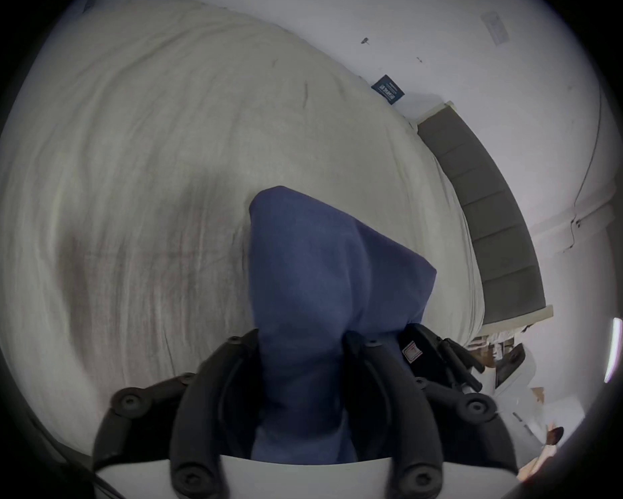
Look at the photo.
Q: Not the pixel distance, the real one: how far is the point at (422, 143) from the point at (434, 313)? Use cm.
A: Best guess: 84.6 cm.
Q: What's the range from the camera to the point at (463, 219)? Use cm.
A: I'd say 59.7 cm.
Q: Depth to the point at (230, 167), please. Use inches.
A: Roughly 4.8 in.
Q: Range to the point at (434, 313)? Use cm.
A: Looks like 28.1 cm.
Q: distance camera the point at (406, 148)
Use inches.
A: I'd estimate 17.9 in.
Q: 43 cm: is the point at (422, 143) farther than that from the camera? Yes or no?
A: yes
